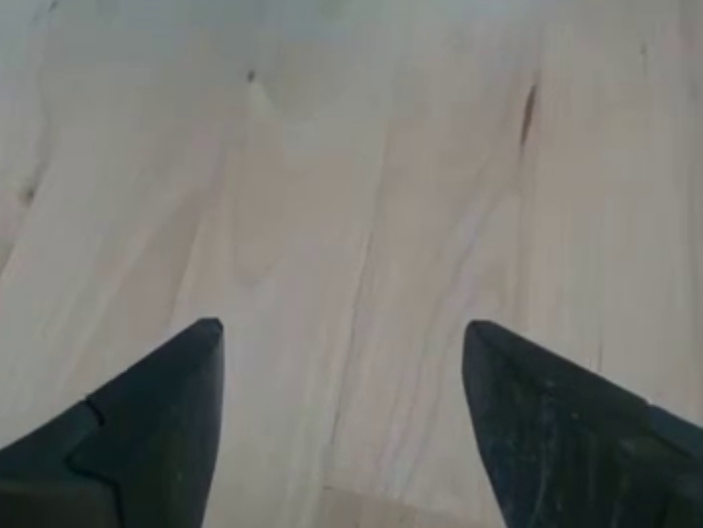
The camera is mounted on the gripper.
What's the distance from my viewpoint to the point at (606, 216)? Approx. 19.9 centimetres
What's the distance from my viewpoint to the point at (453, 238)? Approx. 18.8 centimetres
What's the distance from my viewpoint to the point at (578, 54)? Approx. 22.3 centimetres
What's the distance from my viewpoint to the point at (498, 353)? Approx. 9.4 centimetres
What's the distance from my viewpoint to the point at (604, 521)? Approx. 7.1 centimetres
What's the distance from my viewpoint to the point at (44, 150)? Approx. 17.7 centimetres
